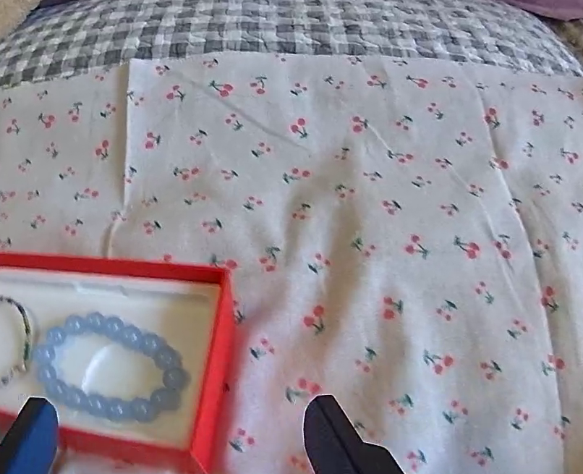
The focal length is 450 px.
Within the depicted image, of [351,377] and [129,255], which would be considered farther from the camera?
[129,255]

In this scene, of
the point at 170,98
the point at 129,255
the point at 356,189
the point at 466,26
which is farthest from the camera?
the point at 466,26

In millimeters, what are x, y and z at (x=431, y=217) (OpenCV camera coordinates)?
(90, -14, 276)

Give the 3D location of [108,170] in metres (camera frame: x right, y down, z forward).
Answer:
(-0.137, -0.053, 0.316)

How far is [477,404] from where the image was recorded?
8.49 inches

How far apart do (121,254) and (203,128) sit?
0.12m

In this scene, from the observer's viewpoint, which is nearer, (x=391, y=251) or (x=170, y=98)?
(x=391, y=251)

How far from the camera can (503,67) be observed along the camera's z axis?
14.08 inches

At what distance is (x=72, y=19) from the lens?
1.389 ft

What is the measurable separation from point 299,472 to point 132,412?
3.43 inches

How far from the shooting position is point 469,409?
0.21 m

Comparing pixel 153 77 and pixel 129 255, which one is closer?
pixel 129 255

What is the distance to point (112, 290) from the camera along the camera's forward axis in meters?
0.22

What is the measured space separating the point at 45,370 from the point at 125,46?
11.98 inches

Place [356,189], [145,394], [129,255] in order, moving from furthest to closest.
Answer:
[356,189] → [129,255] → [145,394]

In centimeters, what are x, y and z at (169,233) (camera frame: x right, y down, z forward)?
(-7.7, -0.3, 27.5)

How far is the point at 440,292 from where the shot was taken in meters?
0.25

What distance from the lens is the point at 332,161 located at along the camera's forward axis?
31.4 cm

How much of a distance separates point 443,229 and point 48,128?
314 millimetres

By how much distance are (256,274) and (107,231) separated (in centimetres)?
10.5

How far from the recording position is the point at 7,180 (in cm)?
31.7

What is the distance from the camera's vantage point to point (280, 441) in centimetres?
20.8

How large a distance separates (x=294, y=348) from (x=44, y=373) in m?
0.13
